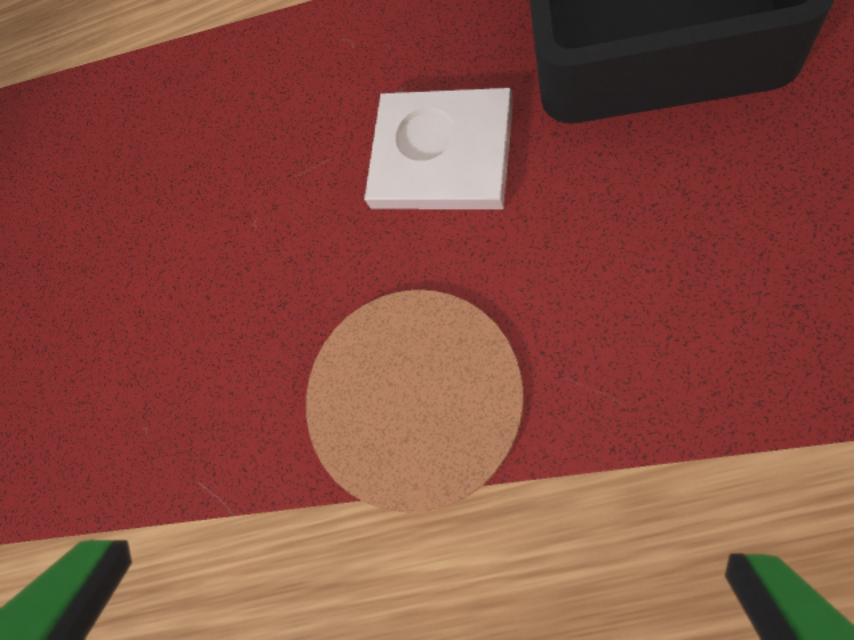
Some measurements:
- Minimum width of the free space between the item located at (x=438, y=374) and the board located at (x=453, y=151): 1.6 inches
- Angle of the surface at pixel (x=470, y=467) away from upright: 90°
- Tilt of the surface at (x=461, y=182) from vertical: 90°
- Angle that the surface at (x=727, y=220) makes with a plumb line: 90°
